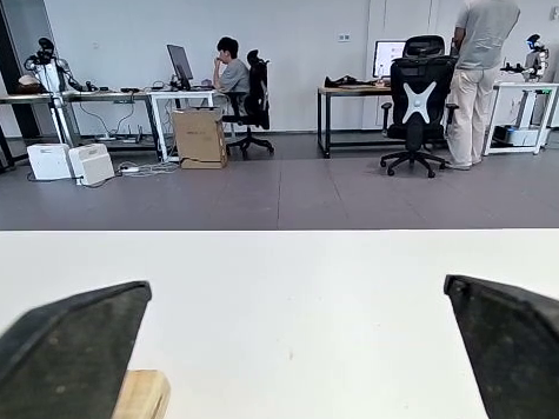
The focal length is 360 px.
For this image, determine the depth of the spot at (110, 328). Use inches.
About 3.2 in.
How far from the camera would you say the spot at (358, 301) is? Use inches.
About 11.6 in.
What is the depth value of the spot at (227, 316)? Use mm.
About 289 mm.
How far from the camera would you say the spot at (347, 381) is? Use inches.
About 8.5 in.
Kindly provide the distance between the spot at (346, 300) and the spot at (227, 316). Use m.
About 0.101 m.
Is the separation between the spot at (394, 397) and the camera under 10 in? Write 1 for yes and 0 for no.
1
